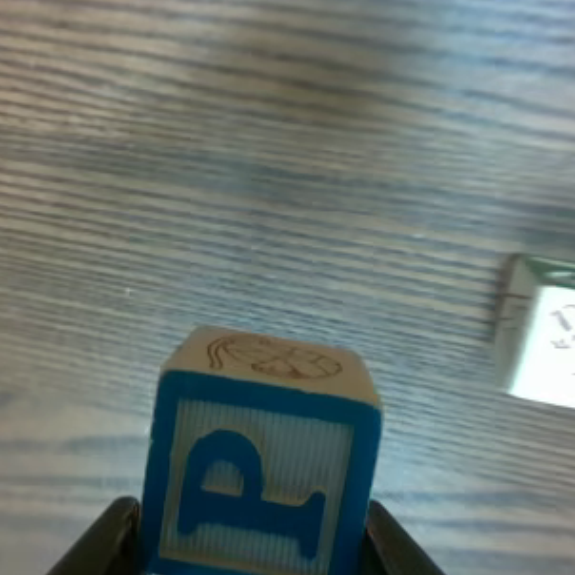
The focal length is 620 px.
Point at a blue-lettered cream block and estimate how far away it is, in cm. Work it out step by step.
Position in the image: (265, 433)
Edges: (150, 445), (370, 483)
Size in the image = sqrt((370 - 150)**2 + (483 - 445)**2) = 223 px
Real size ~ 2.9 cm
Depth = focal length * real size / size in the image = 620 * 2.9 / 223 = 8.1 cm
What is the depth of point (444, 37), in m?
0.158
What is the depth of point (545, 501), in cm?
19.8
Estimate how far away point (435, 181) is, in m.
0.170
